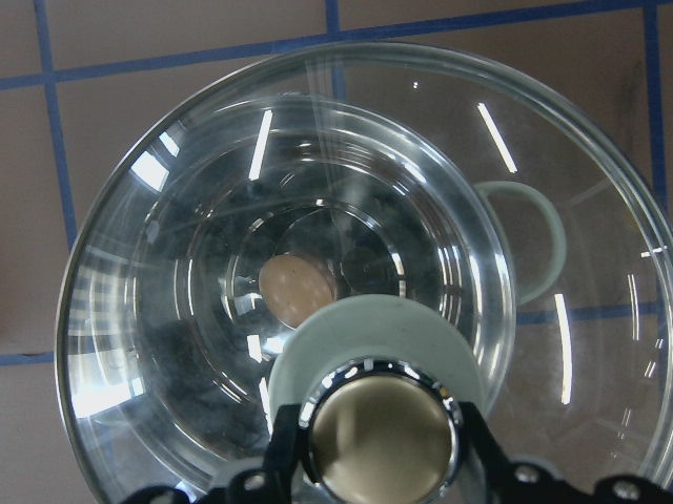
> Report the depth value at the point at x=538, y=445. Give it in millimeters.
366 millimeters.
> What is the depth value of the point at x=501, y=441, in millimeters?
363 millimeters.
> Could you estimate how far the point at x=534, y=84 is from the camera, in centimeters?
18.5 centimeters.
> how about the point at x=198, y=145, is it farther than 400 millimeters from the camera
No.
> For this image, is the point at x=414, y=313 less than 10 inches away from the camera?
Yes.
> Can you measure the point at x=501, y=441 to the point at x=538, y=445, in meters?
0.030 meters.
